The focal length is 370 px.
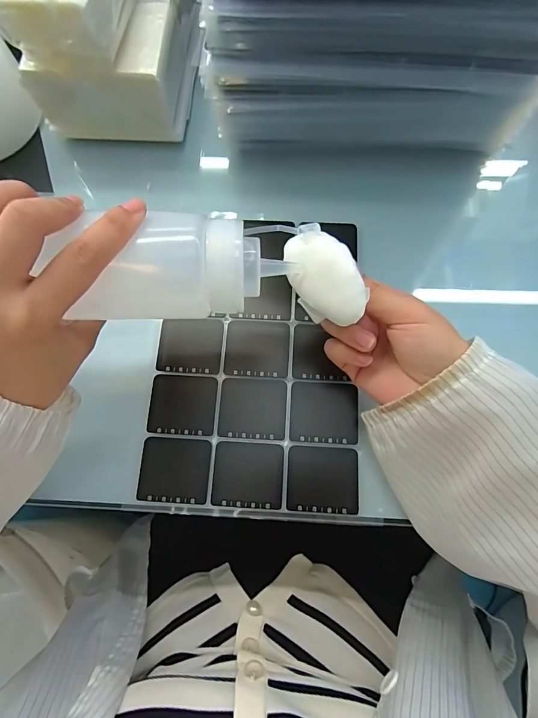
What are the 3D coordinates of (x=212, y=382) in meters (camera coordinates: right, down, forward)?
(-0.049, 0.020, 0.317)

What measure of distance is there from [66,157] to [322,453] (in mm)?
414

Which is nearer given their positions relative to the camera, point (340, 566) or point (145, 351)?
point (145, 351)

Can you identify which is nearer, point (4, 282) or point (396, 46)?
point (4, 282)

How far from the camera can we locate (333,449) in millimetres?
300

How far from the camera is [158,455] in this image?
302mm

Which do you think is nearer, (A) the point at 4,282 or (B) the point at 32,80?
(A) the point at 4,282

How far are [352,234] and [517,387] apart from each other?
8.06 inches

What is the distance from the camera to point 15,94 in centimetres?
36.7

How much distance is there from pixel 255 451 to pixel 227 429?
29 mm

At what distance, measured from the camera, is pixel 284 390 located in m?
0.315

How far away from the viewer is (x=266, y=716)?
0.231 metres

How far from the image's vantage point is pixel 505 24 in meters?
0.273

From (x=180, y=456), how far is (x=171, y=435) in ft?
0.062

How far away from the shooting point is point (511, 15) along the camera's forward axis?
271 mm

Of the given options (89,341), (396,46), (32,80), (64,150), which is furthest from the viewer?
(64,150)

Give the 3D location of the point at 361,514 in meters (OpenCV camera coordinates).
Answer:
(0.072, 0.119, 0.286)

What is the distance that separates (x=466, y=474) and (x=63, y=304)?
0.253 m

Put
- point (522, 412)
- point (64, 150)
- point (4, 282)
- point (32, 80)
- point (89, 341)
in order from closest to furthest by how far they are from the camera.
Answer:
point (4, 282)
point (522, 412)
point (89, 341)
point (32, 80)
point (64, 150)

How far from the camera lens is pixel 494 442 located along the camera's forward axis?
0.219 metres

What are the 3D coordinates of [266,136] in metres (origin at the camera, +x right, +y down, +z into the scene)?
(-0.002, -0.217, 0.363)

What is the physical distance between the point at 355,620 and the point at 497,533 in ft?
0.602

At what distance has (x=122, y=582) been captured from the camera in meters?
0.397
